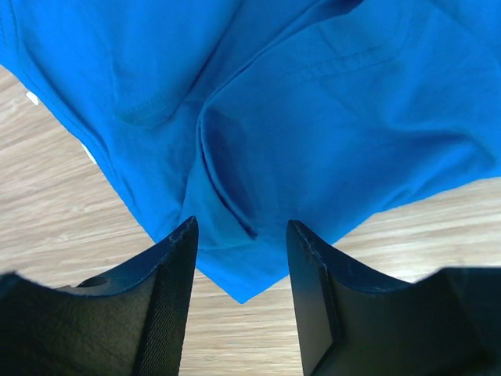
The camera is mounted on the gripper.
Measured from the fingertips, the blue cloth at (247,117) is five centimetres away.
